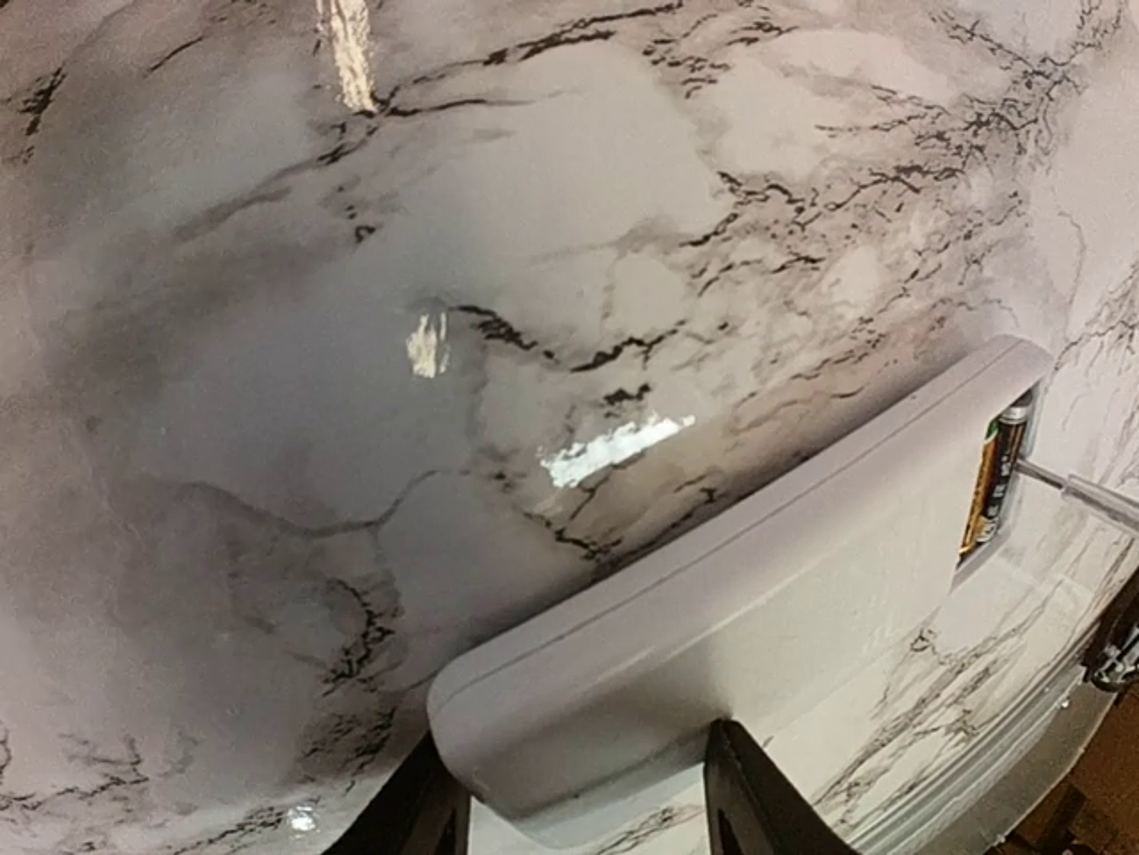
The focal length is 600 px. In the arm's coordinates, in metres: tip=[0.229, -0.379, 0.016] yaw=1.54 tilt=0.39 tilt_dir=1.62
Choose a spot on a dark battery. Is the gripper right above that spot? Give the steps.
Dark battery: pixel (1015, 419)
Spot straight below the gripper: (587, 752)
Offset right in the picture ≈ 0.089 m
Offset up in the picture ≈ 0.050 m
Picture right, in the arm's axes = (cos(yaw), sin(yaw)) = (cos(1.54), sin(1.54)) = (0.031, 1.000)
Picture up, in the arm's axes = (-sin(yaw), cos(yaw)) = (-1.000, 0.031)
Move = offset right × picture right + offset up × picture up = 0.089 × (0.031, 1.000) + 0.050 × (-1.000, 0.031) = (-0.047, 0.091) m
New position = tip + move = (0.229, -0.379) + (-0.047, 0.091) = (0.182, -0.288) m
Distance to move = √((-0.047)² + 0.091²) = 0.102 m
Lined up (within 0.02 m)? 0.102 ≥ 0.02, so no
